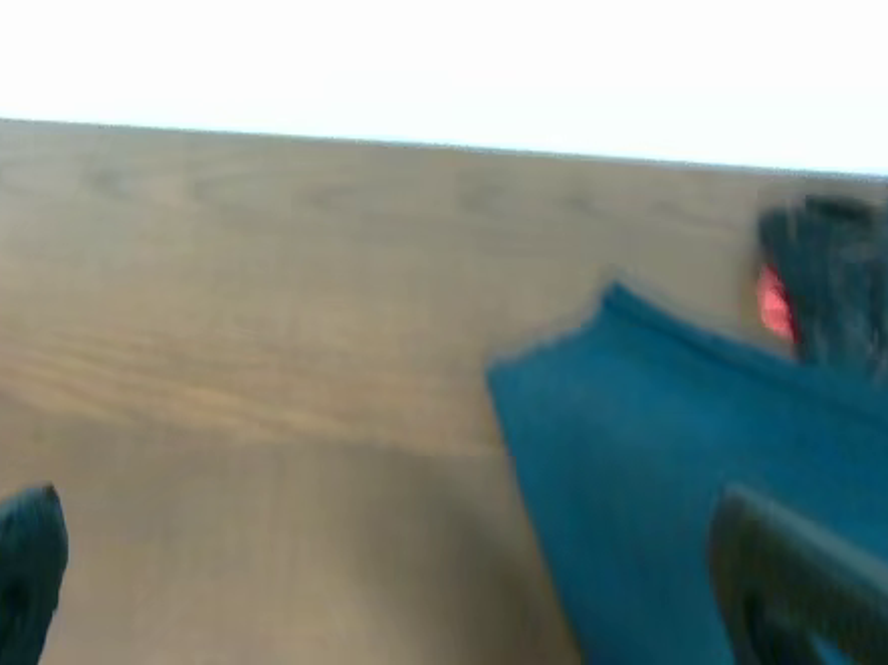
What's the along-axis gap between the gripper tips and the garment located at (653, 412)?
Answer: About 0.255 meters
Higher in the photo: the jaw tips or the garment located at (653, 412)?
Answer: The garment located at (653, 412)
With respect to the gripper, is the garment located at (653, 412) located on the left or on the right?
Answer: Right
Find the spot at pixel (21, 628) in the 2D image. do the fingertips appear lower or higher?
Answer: Higher
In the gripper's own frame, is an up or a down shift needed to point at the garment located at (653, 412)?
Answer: Down
